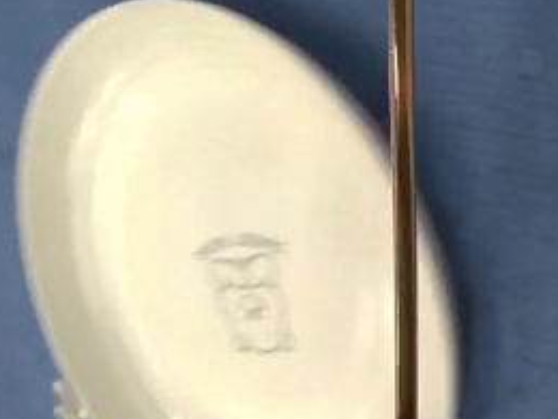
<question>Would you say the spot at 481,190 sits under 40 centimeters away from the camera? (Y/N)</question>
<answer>Y.</answer>
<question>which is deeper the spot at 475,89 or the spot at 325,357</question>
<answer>The spot at 325,357 is the more distant one.</answer>
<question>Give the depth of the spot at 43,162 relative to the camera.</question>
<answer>Roughly 33.5 centimeters from the viewpoint.</answer>
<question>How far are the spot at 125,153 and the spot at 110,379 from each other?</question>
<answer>Around 9.6 centimeters.</answer>
